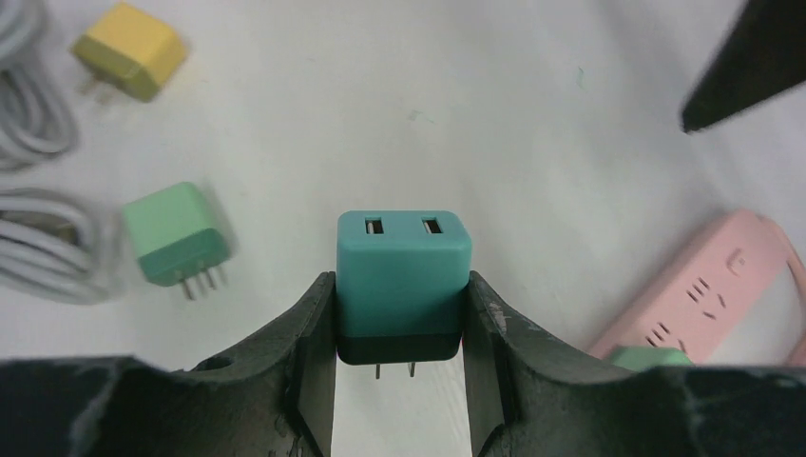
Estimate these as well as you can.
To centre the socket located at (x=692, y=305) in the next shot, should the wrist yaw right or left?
right

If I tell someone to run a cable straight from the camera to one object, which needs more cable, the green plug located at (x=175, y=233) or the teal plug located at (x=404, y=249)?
the green plug

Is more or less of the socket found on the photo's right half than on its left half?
more

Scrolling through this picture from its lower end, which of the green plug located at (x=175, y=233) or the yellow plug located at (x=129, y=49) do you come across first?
the green plug

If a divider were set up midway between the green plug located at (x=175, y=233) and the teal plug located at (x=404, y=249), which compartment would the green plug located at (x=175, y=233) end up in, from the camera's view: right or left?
left

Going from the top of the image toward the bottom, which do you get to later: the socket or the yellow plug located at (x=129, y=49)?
the socket

